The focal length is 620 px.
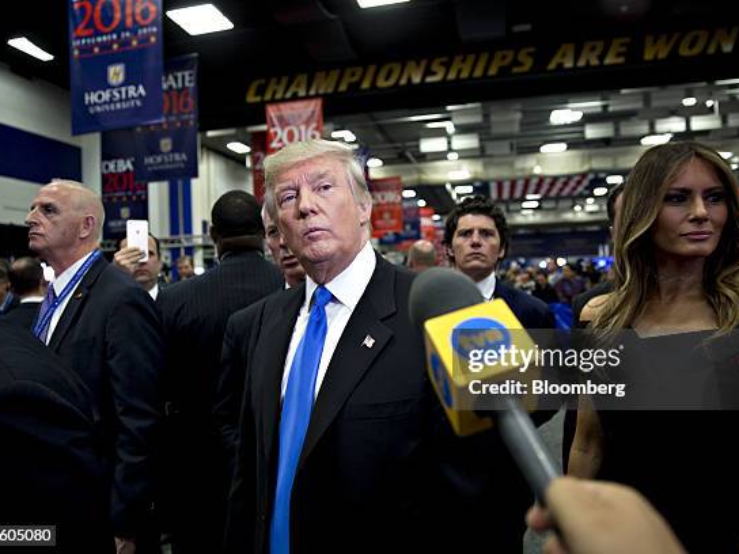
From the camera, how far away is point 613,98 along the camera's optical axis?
38.4 ft

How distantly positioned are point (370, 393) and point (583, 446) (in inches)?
29.0

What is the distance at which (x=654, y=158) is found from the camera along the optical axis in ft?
5.54

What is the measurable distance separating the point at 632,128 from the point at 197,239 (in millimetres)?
9695

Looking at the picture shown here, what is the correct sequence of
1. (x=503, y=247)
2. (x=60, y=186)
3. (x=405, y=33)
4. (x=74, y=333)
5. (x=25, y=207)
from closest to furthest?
(x=74, y=333), (x=60, y=186), (x=503, y=247), (x=405, y=33), (x=25, y=207)

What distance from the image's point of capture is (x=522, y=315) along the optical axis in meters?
3.02

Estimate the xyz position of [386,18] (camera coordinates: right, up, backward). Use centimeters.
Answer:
(24, 361, -861)

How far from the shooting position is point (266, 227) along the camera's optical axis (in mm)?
3023

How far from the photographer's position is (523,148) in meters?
17.1

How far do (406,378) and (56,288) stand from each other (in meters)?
1.98

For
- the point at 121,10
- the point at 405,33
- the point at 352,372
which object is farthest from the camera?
the point at 405,33

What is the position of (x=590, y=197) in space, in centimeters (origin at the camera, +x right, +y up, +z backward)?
(907, 326, -2524)

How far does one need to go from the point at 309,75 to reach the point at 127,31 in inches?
145

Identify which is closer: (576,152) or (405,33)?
(405,33)

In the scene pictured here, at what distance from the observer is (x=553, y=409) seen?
1.14 metres

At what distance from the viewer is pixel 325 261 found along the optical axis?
5.33 ft

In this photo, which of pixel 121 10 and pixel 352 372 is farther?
pixel 121 10

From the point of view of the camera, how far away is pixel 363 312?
153 cm

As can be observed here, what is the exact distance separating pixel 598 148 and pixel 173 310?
1641cm

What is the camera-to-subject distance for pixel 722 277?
1.64 metres

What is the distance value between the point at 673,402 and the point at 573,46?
7547 millimetres

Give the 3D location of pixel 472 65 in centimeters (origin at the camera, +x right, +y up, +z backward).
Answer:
(140, 288, -840)

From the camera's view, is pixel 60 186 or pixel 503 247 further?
pixel 503 247
